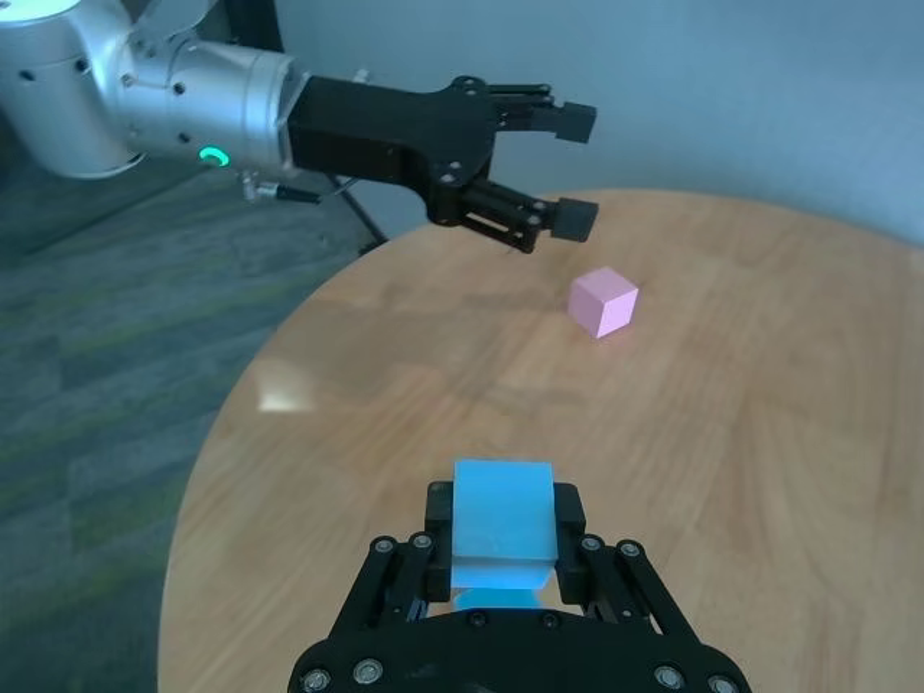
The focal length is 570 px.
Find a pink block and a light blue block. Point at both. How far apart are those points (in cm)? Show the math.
Pink block: pixel (601, 302), depth ≈ 35.8 cm
Light blue block: pixel (506, 549), depth ≈ 15.2 cm
Difference across the image ≈ 11.2 cm
Depth difference = 35.8 − 15.2 = 20.6 cm
Straight-line distance = √(difference across the image² + depth difference²) = √(11.2² + 20.6²) = 23.4 cm
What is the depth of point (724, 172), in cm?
60.7
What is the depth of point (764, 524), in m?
0.282
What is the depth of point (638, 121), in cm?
68.8
